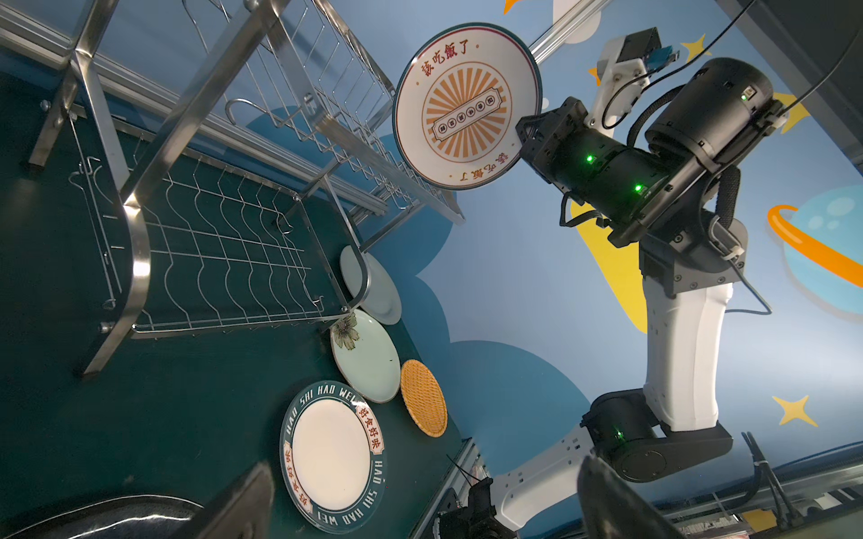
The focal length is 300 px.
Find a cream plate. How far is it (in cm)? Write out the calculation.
Position in the image: (469, 86)
Edges: (402, 76), (515, 126)
Size in pixels = √((515 - 402)² + (126 - 76)²) = 124 px
Physical size ≈ 16.2 cm
Distance from the camera = focal length · physical size / size in pixels = 300 · 16.2 / 124 = 39.2 cm
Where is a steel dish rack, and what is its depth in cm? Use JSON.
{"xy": [187, 216], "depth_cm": 43.0}
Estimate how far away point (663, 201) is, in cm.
25.1
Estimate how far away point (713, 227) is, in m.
0.25
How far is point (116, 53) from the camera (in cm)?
37.6
